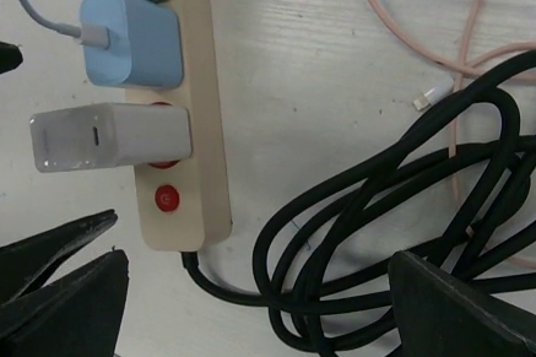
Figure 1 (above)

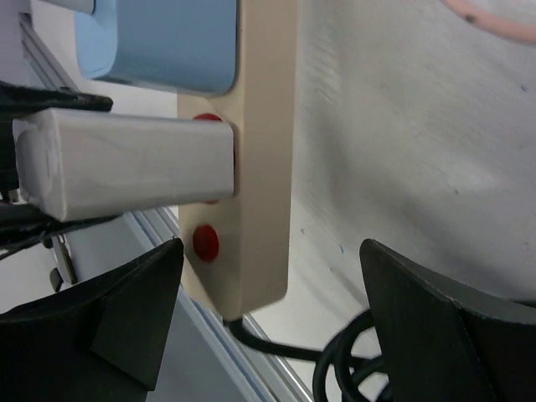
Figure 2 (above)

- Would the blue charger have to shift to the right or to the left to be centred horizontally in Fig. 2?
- right
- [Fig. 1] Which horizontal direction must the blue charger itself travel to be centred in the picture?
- right
